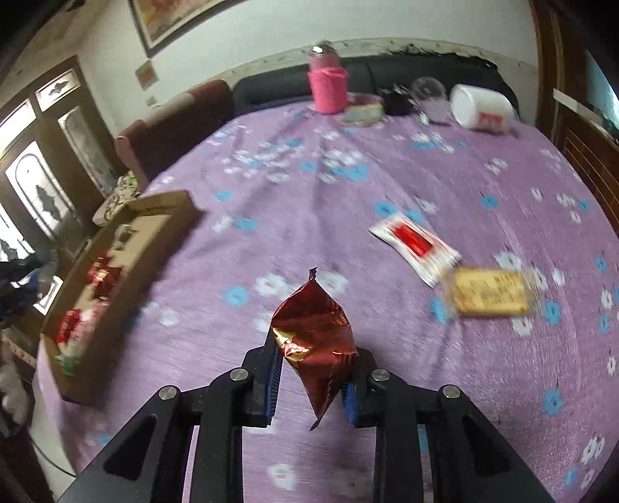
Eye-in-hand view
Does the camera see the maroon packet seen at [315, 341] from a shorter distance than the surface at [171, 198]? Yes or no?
Yes.
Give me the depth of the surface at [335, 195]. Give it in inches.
Around 9.8 inches.
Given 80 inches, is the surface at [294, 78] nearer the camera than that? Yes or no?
Yes.
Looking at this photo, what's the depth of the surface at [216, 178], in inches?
Around 13.8 inches.
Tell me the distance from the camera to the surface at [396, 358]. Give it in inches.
Around 5.4 inches.
